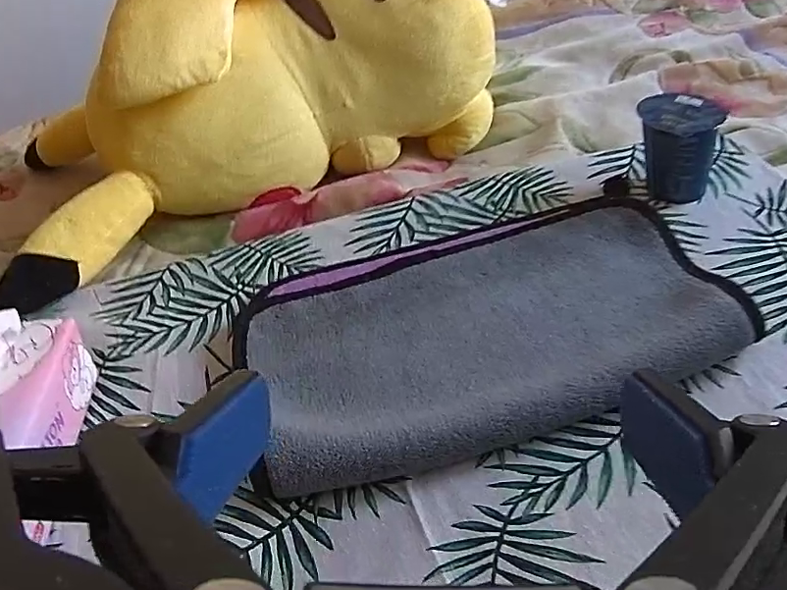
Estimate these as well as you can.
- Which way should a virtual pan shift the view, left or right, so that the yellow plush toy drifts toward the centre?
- Left.
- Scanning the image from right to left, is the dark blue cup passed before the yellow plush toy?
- Yes.
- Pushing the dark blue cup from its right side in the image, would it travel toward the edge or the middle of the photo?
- The middle.
